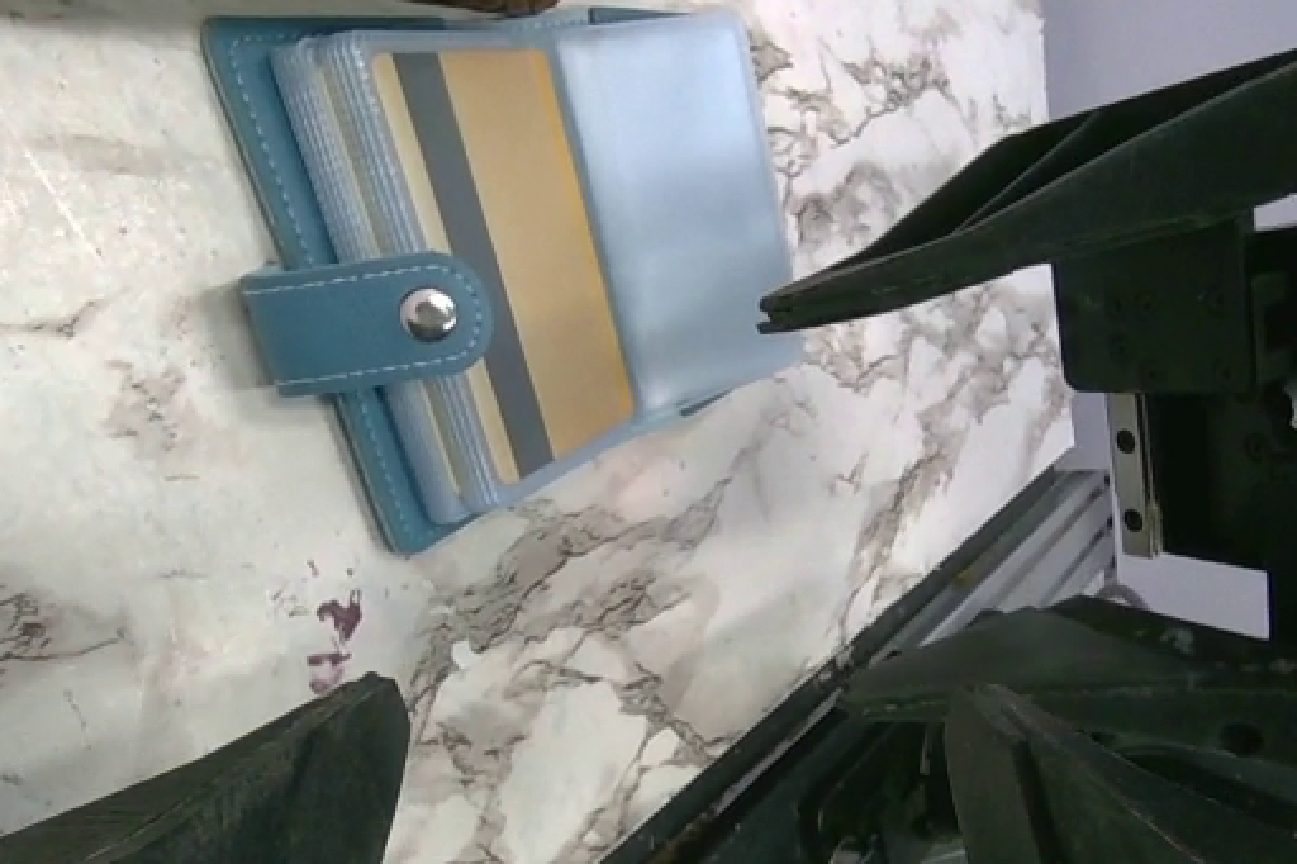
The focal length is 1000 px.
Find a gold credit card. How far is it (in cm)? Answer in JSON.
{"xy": [474, 115], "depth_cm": 20.4}
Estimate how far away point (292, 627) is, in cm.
19.3
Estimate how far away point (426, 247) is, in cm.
19.4
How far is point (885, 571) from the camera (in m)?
0.41
